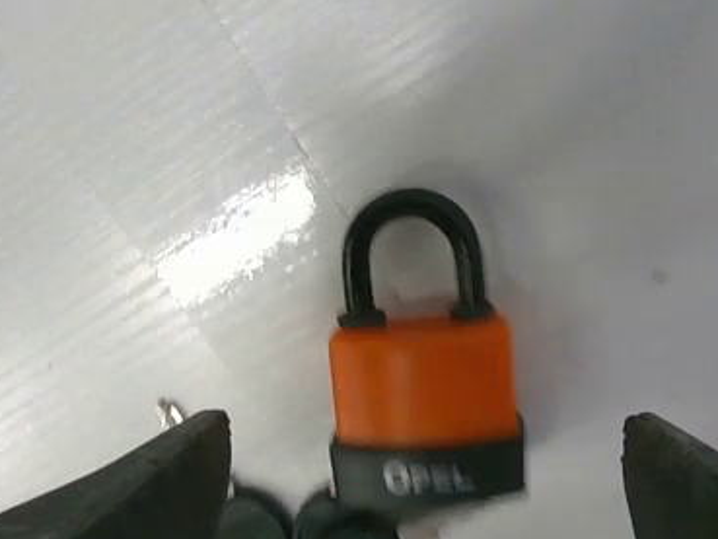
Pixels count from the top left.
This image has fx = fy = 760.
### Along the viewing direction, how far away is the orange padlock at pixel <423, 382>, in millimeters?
165 mm

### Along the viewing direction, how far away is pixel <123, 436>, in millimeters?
206 mm

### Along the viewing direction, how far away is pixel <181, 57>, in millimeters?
175 mm

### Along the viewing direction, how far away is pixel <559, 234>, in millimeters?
173 mm

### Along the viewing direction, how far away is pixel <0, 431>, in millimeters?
211 mm

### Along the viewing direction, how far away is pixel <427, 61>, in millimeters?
167 mm

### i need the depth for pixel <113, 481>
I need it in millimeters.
105 mm

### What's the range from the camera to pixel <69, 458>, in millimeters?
210 mm

